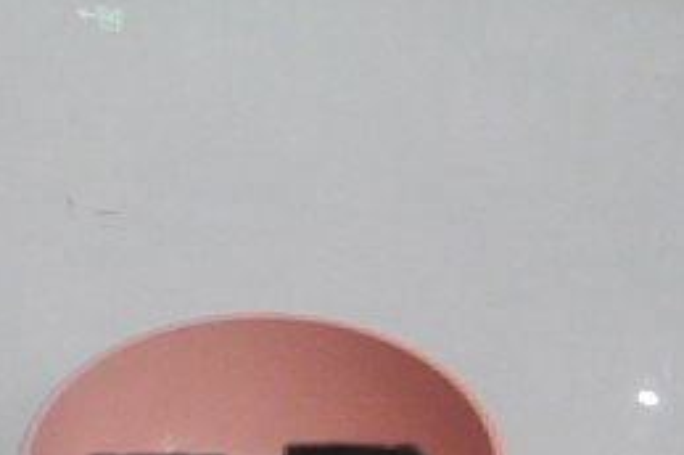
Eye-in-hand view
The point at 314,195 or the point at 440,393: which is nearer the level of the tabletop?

Of the point at 314,195 and the point at 440,393, the point at 314,195 is lower.

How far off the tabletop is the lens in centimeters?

The lens's height over the tabletop is 29.6 centimetres.

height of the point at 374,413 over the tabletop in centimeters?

Relative to the tabletop, the height of the point at 374,413 is 2.8 centimetres.

